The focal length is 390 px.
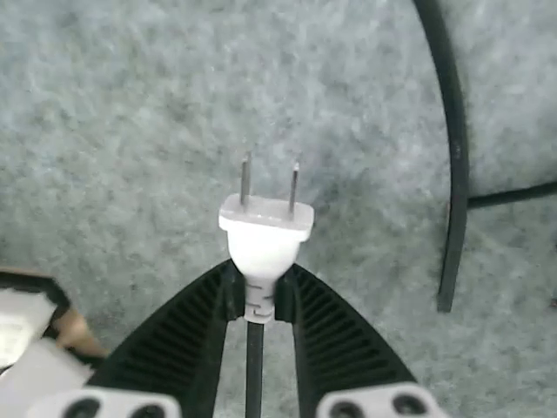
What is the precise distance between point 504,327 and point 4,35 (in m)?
0.217

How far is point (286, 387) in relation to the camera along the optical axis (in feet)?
0.650

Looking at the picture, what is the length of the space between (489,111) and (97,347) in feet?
0.655

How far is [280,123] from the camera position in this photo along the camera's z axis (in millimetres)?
133

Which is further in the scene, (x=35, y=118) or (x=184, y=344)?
(x=35, y=118)

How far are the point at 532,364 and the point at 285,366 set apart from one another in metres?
0.112

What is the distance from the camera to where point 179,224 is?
0.514 ft

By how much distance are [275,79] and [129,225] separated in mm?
84

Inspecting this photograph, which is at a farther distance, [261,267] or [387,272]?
[387,272]

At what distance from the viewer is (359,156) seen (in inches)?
5.37

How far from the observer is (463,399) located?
0.192 meters

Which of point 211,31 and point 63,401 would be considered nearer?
point 63,401

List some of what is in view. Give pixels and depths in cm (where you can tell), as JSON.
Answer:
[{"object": "white two-prong plug", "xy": [263, 225], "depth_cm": 10.5}, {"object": "black cable", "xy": [455, 173]}]

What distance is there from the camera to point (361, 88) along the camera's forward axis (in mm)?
125

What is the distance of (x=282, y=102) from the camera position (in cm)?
13.0

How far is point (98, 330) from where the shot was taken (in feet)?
0.620

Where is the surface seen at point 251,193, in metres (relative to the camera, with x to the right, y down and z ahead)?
(-0.013, -0.006, 0.148)

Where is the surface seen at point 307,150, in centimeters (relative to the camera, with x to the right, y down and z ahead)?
(0.7, -2.1, 13.7)
